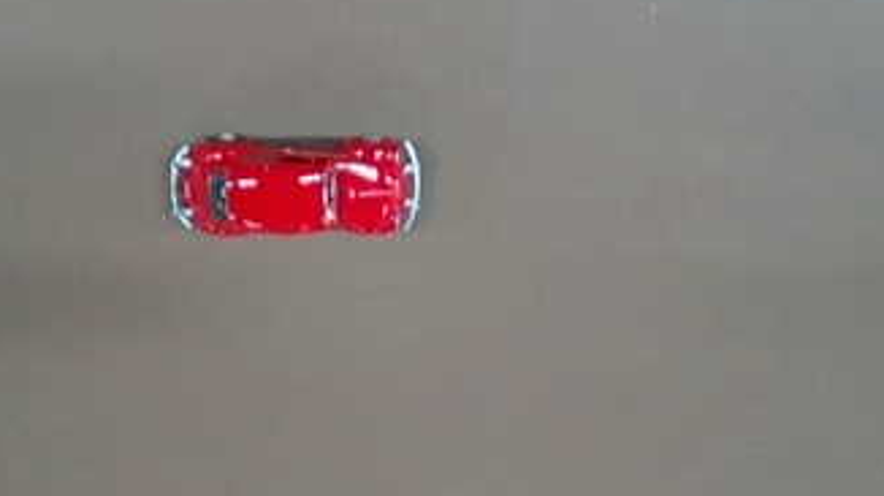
open gripper how much for the toy at [294, 188]?
Approximately 4.5 centimetres
Compute the depth of the toy at [294, 188] in camera coordinates.
Approximately 48.5 centimetres
How long is the toy at [294, 188] please?
Approximately 12.0 centimetres
